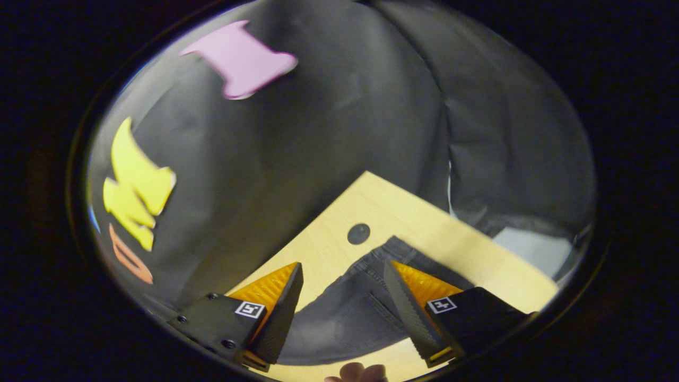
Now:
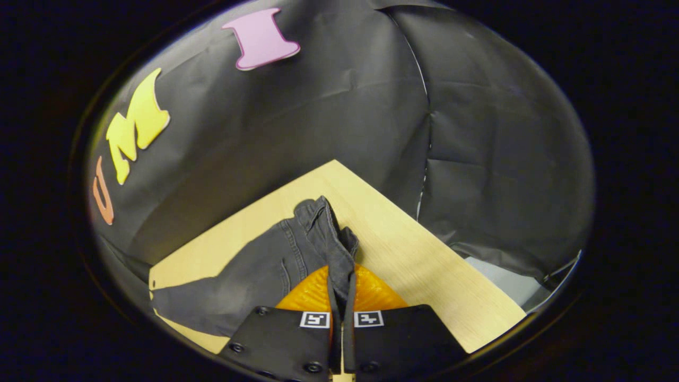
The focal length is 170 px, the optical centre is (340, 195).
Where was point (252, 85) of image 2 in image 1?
[255, 114]
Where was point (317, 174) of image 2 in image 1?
[355, 191]
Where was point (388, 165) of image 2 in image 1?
[420, 162]
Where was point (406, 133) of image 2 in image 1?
[428, 127]
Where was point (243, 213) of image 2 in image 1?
[294, 246]
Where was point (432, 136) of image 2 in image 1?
[449, 122]
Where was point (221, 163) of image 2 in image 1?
[254, 206]
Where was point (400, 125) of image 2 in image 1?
[420, 120]
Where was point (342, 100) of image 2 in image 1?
[359, 107]
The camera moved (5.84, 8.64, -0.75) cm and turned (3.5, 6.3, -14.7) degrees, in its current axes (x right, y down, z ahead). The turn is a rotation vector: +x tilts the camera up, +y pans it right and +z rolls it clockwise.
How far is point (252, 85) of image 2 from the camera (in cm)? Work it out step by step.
Match in image 1: (255, 114)
Lens distortion: too large to triangulate
Depth ≈ 27.4 cm
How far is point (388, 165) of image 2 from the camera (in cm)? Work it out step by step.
Match in image 1: (420, 162)
Lens distortion: too large to triangulate
Depth ≈ 54.2 cm
